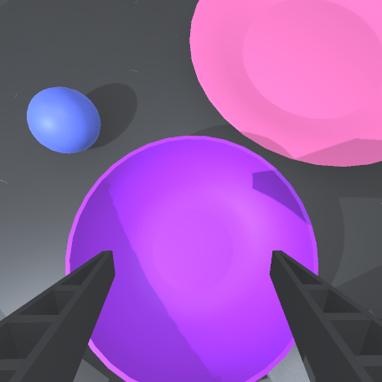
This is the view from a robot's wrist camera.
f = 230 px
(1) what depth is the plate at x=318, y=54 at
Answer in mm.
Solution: 246 millimeters
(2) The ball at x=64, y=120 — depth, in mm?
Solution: 185 millimeters
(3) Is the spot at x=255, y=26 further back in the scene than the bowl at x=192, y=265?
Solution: Yes
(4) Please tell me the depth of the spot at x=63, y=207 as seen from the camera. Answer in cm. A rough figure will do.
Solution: 22 centimeters
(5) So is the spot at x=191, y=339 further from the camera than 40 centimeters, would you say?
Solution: No
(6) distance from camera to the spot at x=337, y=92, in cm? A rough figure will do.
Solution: 24 centimeters
